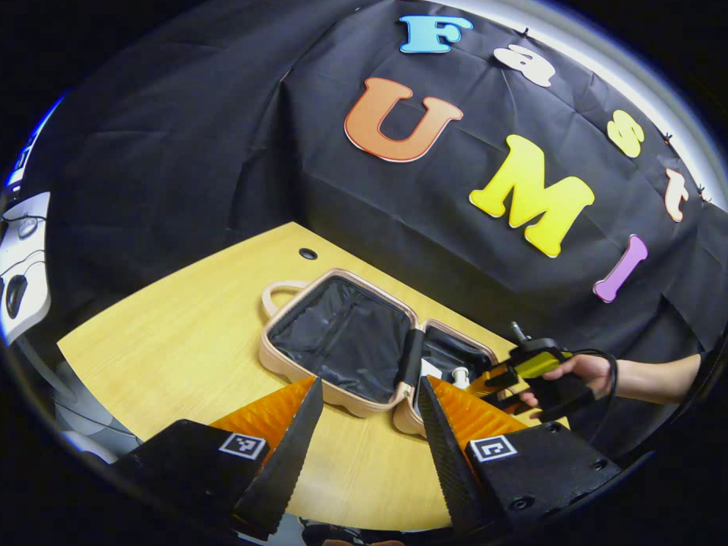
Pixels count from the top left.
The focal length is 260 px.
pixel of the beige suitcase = column 278, row 365
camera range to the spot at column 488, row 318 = 72.8 centimetres
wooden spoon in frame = N
